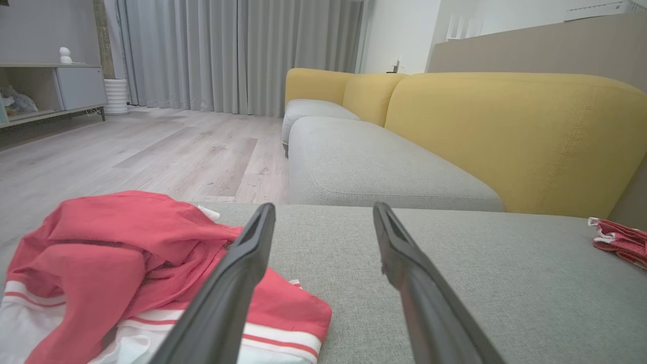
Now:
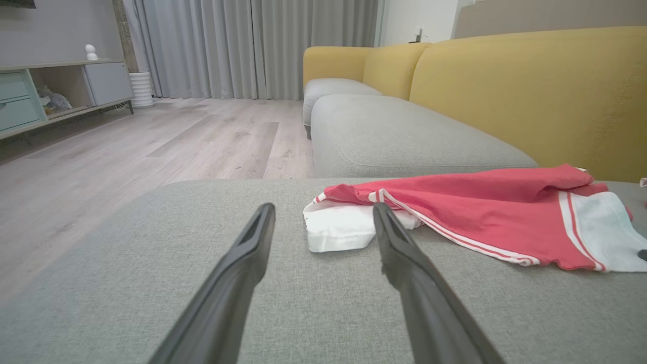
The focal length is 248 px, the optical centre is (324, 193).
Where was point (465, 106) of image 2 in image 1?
[435, 137]
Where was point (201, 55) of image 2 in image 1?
[183, 66]
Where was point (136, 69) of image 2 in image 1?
[113, 75]
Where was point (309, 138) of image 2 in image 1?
[286, 157]
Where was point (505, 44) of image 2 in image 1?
[471, 82]
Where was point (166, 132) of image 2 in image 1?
[138, 142]
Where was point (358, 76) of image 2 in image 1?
[338, 99]
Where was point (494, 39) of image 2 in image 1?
[462, 76]
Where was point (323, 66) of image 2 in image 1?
[305, 87]
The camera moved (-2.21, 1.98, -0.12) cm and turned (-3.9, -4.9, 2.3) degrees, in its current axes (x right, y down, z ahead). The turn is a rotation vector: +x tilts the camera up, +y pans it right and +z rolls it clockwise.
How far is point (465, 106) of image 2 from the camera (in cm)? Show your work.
In image 1: (435, 137)
Lens distortion: small
Corrected for the turn = (435, 137) rotated by (3.9, 4.9, -2.3) degrees = (461, 111)
Disparity in y = 111 − 106 = 5 px, too small to triangulate
Estimated depth ≈ 100.6 cm
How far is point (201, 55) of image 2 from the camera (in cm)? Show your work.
In image 1: (183, 66)
Lens distortion: small
Corrected for the turn = (183, 66) rotated by (3.9, 4.9, -2.3) degrees = (200, 56)
Disparity in x = 200 − 201 = -1 px, too small to triangulate
Estimated depth ≈ 312.4 cm
